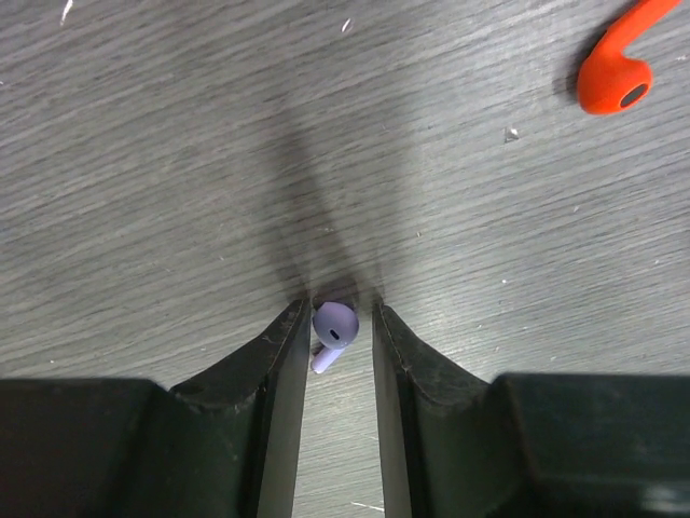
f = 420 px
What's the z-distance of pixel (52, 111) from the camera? 0.109 metres.
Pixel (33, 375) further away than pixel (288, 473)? Yes.
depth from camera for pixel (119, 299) 0.144 metres.
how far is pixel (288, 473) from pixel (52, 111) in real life 0.109 metres.
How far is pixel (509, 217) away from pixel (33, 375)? 0.185 metres.
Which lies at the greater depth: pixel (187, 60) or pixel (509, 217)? Pixel (509, 217).
